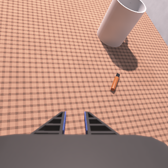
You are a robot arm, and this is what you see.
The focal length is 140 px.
Measured only along the gripper's pointing direction, how far away from the fingertips is the mug? Roughly is fine.
10 in
In this picture, the mug is left of the gripper or right?
Right
Compute the up-down displacement of the mug from the gripper's pointing axis in the tool frame. Roughly is fine.
Up 4 in
How much lateral travel brings the tool tip in line with the plug? Roughly is fine.
Right 4 in
Looking down the gripper's axis, how far ahead of the tips is the plug? Roughly is fine.
8 in
